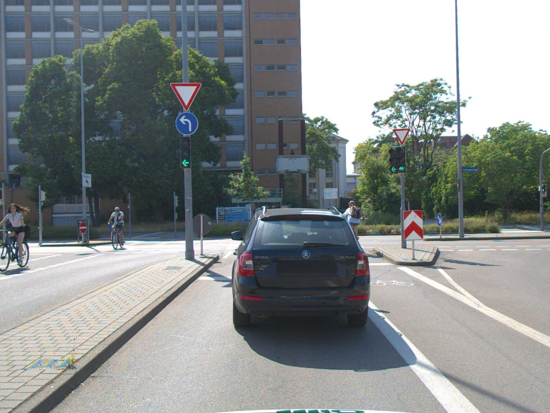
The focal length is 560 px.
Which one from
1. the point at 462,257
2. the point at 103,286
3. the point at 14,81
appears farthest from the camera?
the point at 14,81

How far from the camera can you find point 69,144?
168ft

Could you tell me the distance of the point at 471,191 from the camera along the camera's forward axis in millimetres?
51470

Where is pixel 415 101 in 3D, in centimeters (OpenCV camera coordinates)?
(1689, -1203, 6632)

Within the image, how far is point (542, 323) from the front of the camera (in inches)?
286

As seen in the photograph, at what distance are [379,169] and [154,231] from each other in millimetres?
36662

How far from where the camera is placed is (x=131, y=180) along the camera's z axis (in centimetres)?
5180

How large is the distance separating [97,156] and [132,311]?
44.9m

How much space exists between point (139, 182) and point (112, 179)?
267cm

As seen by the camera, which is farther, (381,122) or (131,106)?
(381,122)

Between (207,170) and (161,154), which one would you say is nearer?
(161,154)

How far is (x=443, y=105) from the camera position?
7003 centimetres

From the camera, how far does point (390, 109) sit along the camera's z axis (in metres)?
72.0

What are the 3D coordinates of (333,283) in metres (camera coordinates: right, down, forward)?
(0.67, 0.83, 6.27)

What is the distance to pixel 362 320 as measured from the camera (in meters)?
6.91

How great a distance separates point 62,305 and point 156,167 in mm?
46723

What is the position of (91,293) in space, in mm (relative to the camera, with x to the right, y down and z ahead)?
(-2978, 1345, 9093)

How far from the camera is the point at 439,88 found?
6610 centimetres

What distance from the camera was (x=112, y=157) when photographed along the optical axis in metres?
50.5

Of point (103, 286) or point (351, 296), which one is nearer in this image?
point (351, 296)

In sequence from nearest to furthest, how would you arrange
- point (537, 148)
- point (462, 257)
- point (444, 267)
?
point (444, 267) < point (462, 257) < point (537, 148)

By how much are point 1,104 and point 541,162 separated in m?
71.1

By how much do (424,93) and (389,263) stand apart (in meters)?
58.6
